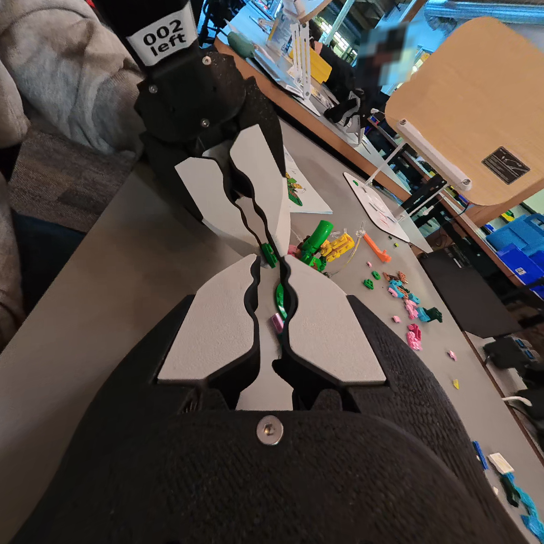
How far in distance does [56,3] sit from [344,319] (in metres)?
0.34

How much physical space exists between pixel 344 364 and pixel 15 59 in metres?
0.33

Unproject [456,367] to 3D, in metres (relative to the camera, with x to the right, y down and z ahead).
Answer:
(0.274, 0.142, 0.339)

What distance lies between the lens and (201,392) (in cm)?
6.2

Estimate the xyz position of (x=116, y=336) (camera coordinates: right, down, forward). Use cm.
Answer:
(-8.7, 3.6, 12.8)

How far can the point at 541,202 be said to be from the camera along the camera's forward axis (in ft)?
10.90

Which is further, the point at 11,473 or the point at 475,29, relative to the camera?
the point at 475,29

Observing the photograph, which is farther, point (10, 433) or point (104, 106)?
point (104, 106)

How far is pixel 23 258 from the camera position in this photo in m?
0.22

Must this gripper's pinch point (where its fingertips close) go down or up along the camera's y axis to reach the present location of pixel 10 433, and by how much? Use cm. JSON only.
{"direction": "down", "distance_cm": 7.2}

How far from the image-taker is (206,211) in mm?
151

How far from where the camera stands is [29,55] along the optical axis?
18.9cm

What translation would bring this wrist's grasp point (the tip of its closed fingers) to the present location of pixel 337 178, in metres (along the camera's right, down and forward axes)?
(0.165, -0.228, 0.431)

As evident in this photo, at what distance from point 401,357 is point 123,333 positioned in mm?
139

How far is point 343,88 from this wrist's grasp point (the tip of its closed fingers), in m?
1.98

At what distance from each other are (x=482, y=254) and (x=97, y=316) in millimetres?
2061

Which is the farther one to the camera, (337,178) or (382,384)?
(337,178)

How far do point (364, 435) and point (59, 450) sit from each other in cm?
12.3

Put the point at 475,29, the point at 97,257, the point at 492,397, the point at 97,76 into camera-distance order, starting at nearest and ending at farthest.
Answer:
the point at 97,257, the point at 97,76, the point at 492,397, the point at 475,29

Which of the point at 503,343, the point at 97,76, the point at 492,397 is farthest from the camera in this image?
the point at 503,343

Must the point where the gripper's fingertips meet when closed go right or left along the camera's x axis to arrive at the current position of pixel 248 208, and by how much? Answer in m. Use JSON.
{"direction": "left", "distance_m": 0.028}

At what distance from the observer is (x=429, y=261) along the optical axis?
0.63 metres

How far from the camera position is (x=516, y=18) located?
3190 millimetres

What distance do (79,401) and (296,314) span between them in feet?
0.36

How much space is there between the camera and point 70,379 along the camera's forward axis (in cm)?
10.8

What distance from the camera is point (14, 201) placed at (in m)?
0.81

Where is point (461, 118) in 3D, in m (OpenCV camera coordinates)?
(0.397, -0.322, 0.477)
